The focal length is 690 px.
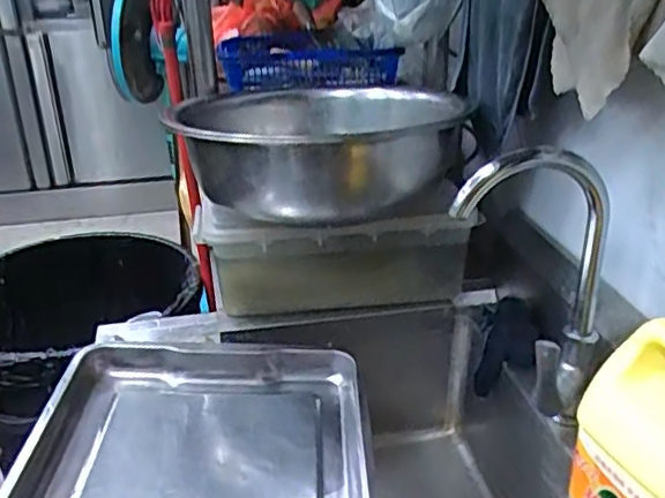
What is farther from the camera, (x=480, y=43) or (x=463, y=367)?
(x=463, y=367)

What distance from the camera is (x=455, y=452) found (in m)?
1.21

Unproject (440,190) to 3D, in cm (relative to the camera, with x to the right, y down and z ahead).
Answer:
(16.8, -9.0, 107.5)

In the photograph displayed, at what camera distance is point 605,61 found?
0.75 m

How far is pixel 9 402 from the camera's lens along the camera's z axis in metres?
1.17

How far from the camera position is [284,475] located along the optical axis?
2.759ft

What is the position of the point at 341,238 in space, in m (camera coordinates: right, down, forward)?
(0.013, -0.017, 1.051)

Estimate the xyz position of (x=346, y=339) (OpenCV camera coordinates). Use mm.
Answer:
(24, 151, 1151)

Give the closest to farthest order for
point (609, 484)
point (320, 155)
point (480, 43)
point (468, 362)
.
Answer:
point (609, 484) < point (320, 155) < point (480, 43) < point (468, 362)

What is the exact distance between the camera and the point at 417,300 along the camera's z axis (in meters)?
1.14

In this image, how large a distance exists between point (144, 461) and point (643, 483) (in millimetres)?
556

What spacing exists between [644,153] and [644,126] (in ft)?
0.11

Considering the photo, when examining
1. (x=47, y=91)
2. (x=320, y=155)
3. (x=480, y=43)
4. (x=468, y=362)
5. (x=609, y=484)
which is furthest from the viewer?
(x=47, y=91)

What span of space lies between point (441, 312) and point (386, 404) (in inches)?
7.71

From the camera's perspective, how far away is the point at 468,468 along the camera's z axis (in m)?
1.17

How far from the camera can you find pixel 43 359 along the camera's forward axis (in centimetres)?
113.9

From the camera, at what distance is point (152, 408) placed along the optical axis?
91.8 centimetres

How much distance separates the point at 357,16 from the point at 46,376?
0.96 m

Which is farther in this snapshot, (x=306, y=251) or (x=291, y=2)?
(x=291, y=2)

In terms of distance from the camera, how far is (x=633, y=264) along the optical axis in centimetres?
88.7

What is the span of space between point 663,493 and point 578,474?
0.10m

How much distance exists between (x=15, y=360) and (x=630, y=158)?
98.2 centimetres

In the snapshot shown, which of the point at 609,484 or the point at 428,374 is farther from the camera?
the point at 428,374
